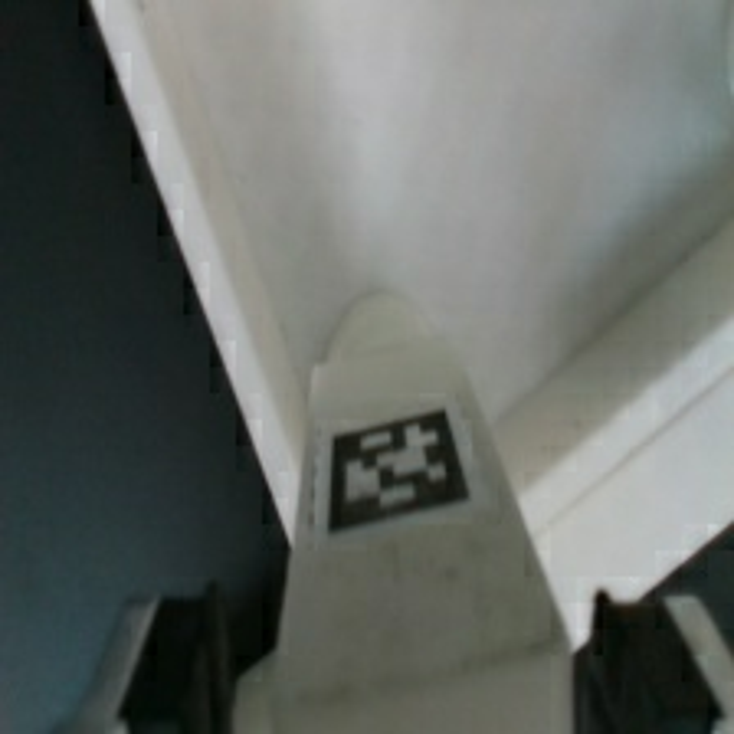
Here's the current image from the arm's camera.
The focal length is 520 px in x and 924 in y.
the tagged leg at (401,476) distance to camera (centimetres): 7.7
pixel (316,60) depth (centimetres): 12.7
